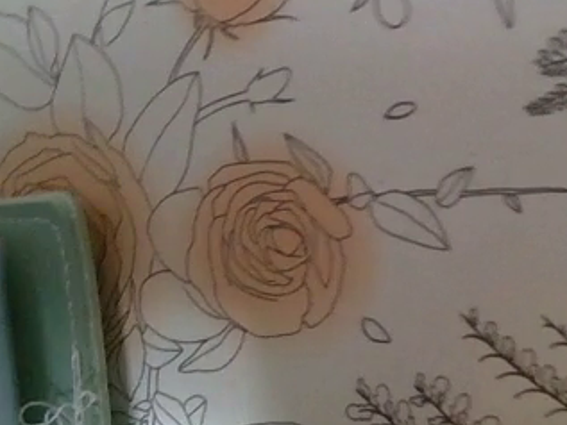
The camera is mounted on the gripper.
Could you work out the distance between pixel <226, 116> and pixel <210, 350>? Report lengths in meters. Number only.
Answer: 0.036
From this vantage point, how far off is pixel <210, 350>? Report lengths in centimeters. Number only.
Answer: 11.0
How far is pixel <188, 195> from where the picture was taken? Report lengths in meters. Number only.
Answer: 0.110
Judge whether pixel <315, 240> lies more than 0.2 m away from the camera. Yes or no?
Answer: no
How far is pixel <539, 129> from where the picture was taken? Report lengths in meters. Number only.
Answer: 0.081
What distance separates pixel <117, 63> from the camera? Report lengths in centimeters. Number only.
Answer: 11.5
